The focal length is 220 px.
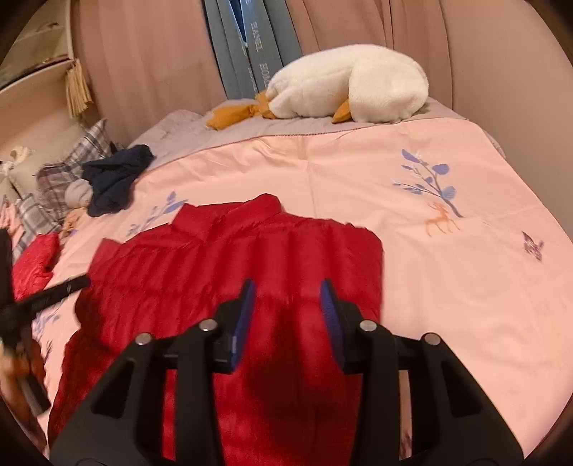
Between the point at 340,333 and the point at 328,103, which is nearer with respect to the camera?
the point at 340,333

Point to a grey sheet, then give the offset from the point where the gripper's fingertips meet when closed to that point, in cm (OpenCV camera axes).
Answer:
(233,133), offset (-14.9, -29.9, 42.9)

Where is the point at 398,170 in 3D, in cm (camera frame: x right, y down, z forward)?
(21.8, -11.4, 38.1)

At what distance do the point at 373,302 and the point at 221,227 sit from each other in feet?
0.77

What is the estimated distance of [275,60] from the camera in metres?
0.91

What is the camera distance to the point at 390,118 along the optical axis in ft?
1.49

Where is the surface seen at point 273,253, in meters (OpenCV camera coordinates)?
(-0.014, 0.027, 0.237)

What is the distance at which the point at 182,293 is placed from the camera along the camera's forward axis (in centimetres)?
21.4

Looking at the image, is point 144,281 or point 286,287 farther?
point 144,281

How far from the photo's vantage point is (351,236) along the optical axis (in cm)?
23.2

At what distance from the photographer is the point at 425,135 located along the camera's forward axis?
1.342 ft

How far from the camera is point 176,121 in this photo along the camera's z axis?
3.514ft

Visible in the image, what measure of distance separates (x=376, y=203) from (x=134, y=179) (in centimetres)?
67.8

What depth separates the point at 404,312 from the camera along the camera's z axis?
0.611 feet

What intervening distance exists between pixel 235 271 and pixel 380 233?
0.19m

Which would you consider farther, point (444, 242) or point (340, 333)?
point (444, 242)

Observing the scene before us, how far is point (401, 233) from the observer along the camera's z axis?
0.26 meters

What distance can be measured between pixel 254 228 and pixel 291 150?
254 millimetres
